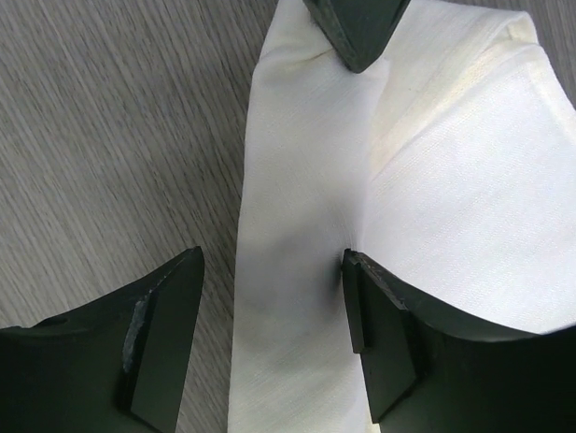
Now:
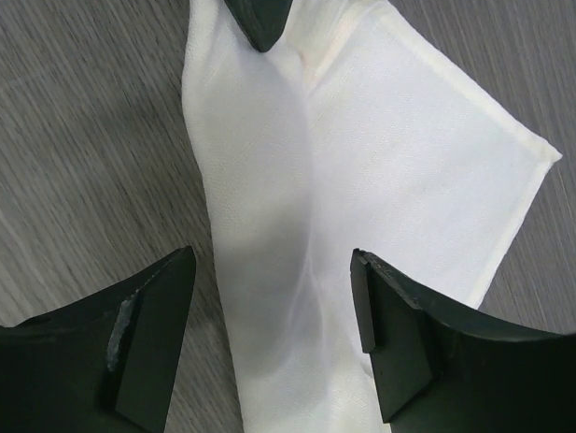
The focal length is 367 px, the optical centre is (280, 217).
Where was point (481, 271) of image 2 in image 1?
hidden
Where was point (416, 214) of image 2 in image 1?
hidden
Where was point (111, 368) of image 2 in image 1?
on the gripper
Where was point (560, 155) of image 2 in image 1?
out of view
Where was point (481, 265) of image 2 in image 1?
hidden
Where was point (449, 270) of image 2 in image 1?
hidden
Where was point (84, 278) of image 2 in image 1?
hidden
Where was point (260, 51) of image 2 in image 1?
moved
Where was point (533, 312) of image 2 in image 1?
hidden
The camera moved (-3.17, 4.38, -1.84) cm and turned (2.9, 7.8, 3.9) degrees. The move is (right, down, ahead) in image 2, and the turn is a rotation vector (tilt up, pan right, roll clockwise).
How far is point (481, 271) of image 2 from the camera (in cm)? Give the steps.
In image 1: hidden, so can't triangulate
Depth by eye ≈ 22.9 cm
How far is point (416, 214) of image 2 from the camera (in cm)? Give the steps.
In image 1: hidden, so can't triangulate
Depth by eye ≈ 20.9 cm
